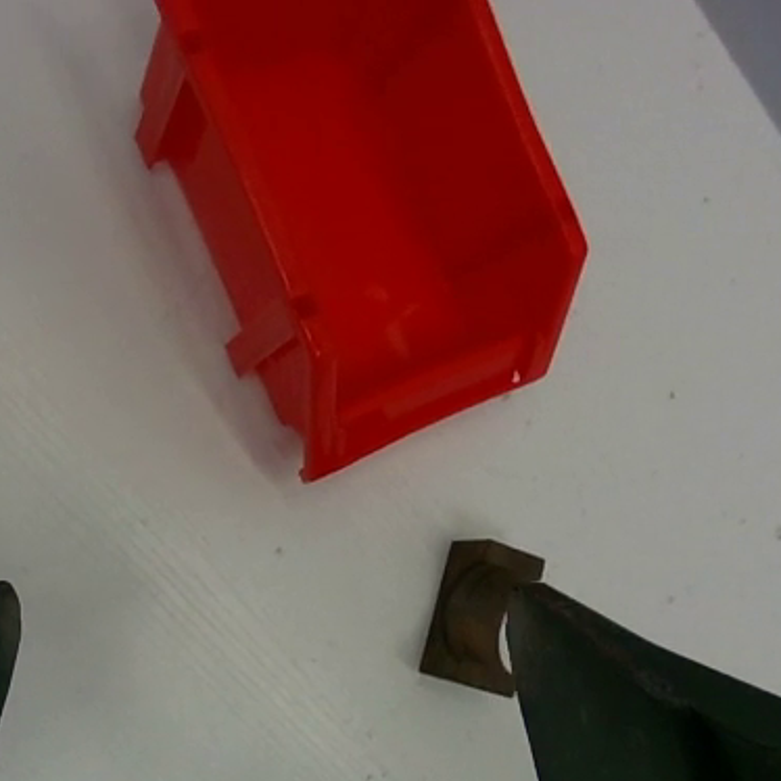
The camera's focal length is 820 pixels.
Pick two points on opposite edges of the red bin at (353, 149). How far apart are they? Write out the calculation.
Actual size ≈ 12.7 cm
Edge pixels: (211, 249), (530, 113)
Size in the image = √((530 − 211)² + (249 − 113)²) = 347 px
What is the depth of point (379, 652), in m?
0.343
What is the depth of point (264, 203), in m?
0.257
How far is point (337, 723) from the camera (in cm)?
33.4
